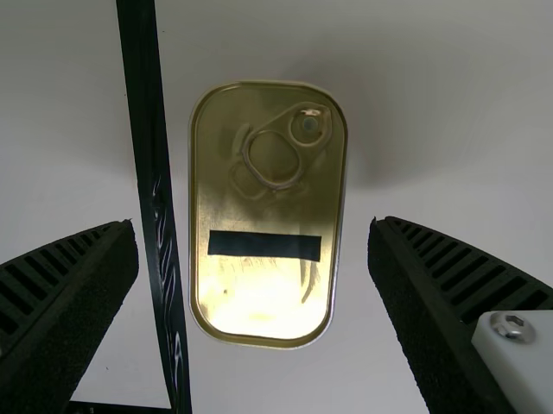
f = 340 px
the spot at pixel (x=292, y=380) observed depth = 19.8 centimetres.
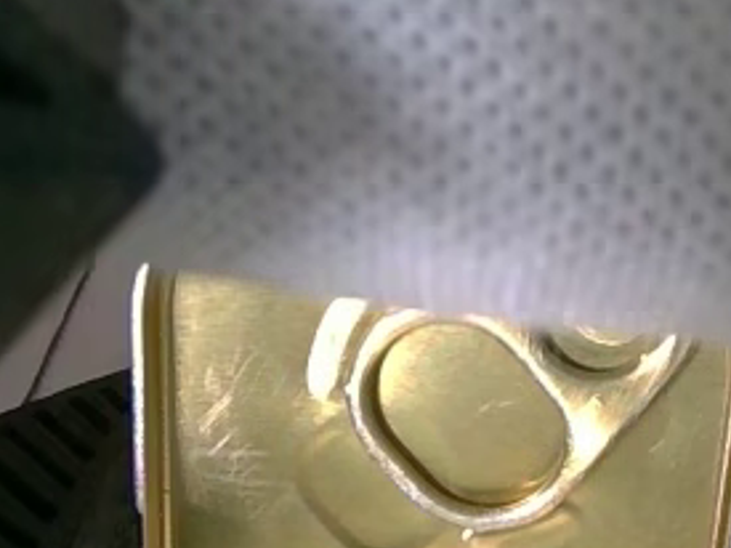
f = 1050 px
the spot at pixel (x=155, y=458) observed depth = 9.7 centimetres.
